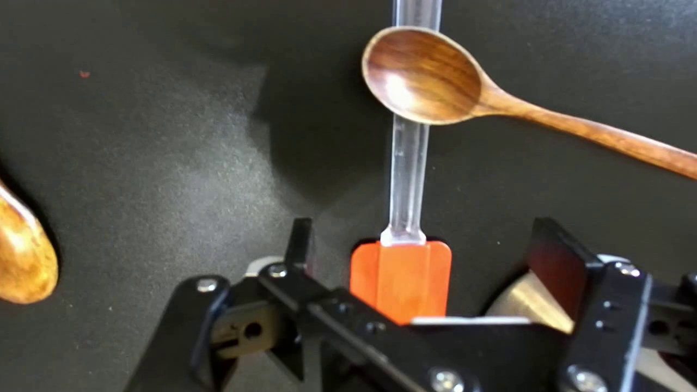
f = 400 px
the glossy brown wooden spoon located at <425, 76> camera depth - 20.1 cm
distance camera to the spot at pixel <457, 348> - 8.8 cm
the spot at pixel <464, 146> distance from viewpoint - 22.5 cm
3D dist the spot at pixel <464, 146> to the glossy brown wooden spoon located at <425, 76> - 4.8 cm
